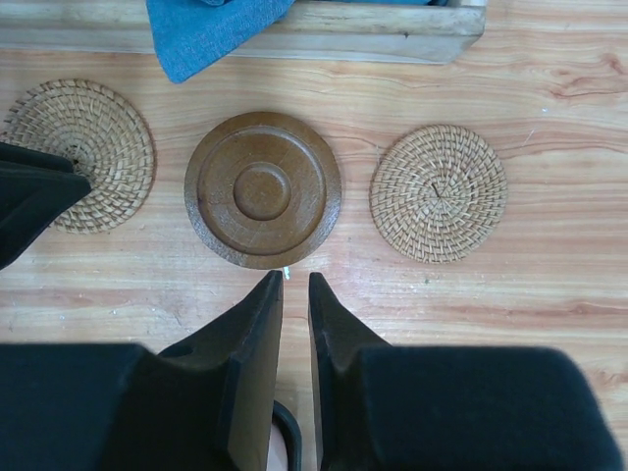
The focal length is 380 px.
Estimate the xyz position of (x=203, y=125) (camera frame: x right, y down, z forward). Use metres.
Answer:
(-0.076, -0.076, 0.269)

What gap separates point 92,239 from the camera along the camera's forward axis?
275 millimetres

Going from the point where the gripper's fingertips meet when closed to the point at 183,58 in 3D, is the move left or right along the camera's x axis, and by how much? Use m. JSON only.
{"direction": "left", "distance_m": 0.057}

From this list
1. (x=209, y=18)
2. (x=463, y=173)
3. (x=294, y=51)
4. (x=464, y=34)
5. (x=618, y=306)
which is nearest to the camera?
(x=209, y=18)

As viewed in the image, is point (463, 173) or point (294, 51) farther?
point (463, 173)

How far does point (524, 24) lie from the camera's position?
0.266m

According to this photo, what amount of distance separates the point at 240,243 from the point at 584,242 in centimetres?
25.7

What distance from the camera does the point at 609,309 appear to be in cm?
29.3

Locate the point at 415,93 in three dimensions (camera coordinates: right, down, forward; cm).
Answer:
(7.4, -9.9, 27.0)

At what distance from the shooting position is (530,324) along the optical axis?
293mm

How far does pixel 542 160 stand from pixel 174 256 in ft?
0.916

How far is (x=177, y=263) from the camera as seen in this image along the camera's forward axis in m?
0.280

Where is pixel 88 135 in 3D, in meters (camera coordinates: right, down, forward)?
(-0.157, -0.068, 0.266)

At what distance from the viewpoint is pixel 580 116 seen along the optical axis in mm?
275

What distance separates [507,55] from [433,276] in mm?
167

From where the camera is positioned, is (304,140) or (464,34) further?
(304,140)

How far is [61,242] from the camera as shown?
0.275 meters

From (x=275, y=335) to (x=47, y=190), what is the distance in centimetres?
18.8

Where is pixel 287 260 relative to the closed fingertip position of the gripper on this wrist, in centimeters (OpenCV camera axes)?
(-1.0, 0.0, 12.2)

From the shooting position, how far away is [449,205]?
10.79 inches

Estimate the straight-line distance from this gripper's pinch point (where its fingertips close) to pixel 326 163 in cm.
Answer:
13.5

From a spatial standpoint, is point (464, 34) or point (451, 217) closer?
point (464, 34)

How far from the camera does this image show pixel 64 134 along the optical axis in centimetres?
26.5

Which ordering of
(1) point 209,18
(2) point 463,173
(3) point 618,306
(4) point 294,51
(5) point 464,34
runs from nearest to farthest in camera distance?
(1) point 209,18, (5) point 464,34, (4) point 294,51, (2) point 463,173, (3) point 618,306

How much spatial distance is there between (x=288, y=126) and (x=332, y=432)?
8.98 inches

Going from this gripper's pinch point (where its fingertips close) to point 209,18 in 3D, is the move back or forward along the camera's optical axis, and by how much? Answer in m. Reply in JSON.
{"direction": "forward", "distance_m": 0.038}

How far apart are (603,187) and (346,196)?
0.193 metres
